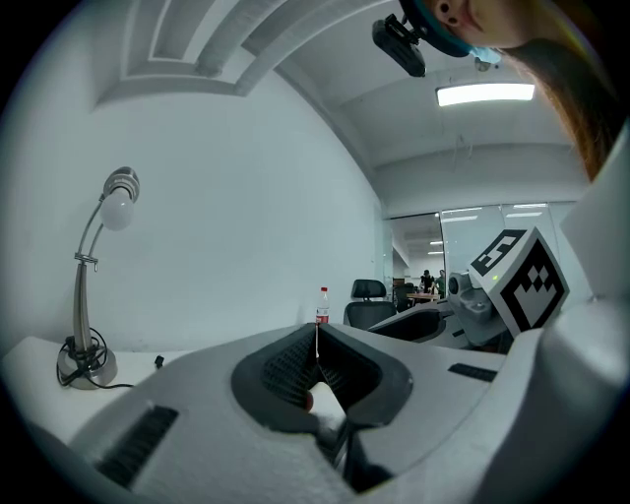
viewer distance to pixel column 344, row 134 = 1.7 m
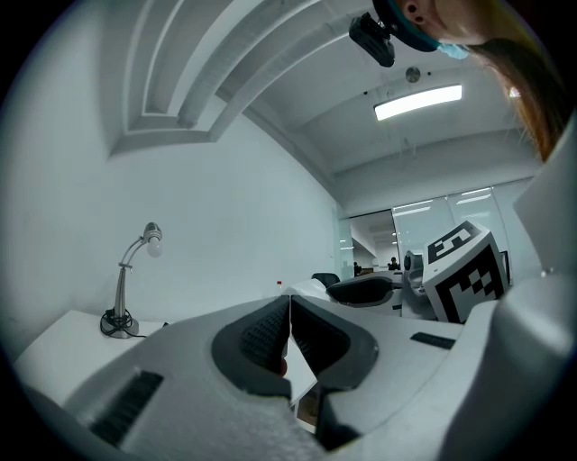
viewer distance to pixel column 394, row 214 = 2.1 m
